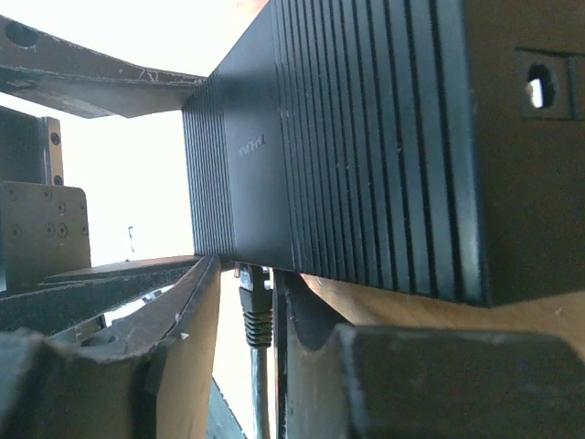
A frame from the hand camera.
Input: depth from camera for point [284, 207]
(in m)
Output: About 0.095 meters from the camera.
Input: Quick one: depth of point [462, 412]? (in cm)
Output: Depth: 3.1 centimeters.
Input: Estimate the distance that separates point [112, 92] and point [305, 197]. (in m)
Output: Roughly 0.098 meters in a straight line.
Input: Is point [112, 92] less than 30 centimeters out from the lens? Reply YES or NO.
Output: YES
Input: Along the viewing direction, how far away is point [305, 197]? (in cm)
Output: 8.7 centimeters or so.
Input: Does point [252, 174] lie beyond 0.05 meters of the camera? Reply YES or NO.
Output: YES
